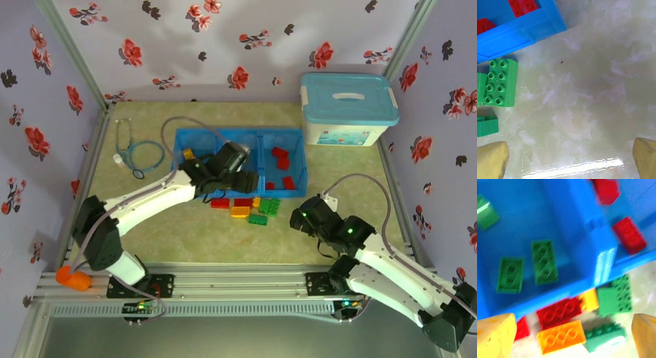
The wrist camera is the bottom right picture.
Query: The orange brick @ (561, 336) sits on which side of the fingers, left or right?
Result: Should be left.
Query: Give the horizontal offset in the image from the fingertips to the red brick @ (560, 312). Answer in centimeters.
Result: 2.0 cm to the left, roughly.
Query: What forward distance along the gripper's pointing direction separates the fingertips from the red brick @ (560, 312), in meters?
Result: Something like 0.096 m.
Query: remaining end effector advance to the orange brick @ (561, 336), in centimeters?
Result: About 7.3 cm along the axis.
